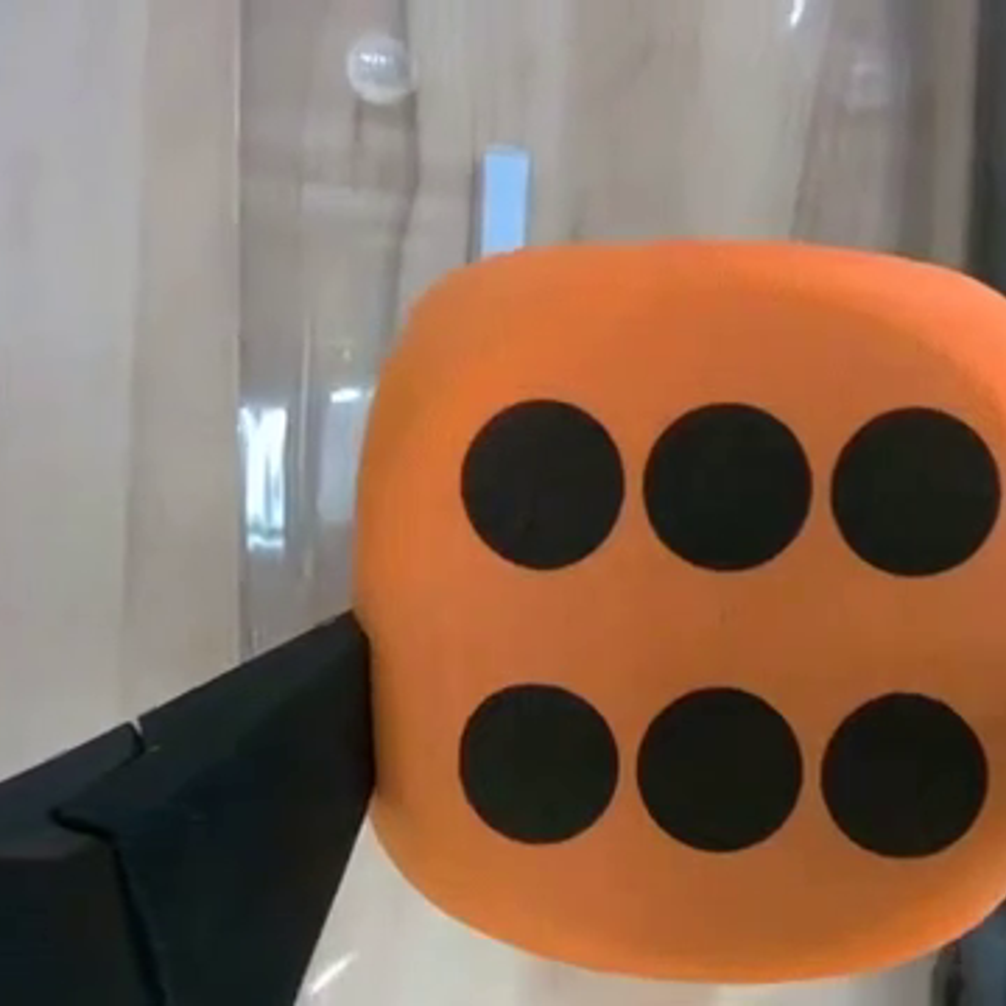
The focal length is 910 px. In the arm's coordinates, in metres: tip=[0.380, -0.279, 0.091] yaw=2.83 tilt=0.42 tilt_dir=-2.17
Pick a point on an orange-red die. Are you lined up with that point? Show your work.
Orange-red die: pixel (719, 504)
Spot straight below the gripper: (731, 650)
Error right in the image ~ -0.006 m
Error up in the image ~ 0.017 m
Image right, in the arm's axes = (cos(yaw), sin(yaw)) = (cos(2.83), sin(2.83)) = (-0.952, 0.307)
Image up, in the arm's axes = (-sin(yaw), cos(yaw)) = (-0.307, -0.952)
Move = error right * image right + error up * image up = -0.006 * (-0.952, 0.307) + 0.017 * (-0.307, -0.952) = (0.000, -0.018) m
Target = tip + move = (0.380, -0.279) + (0.000, -0.018) = (0.380, -0.297) m
Length of the move = sqrt(0.000**2 + (-0.018)**2) = 0.018 m
Lined up (within 0.02 m)? 0.018 < 0.02, so yes
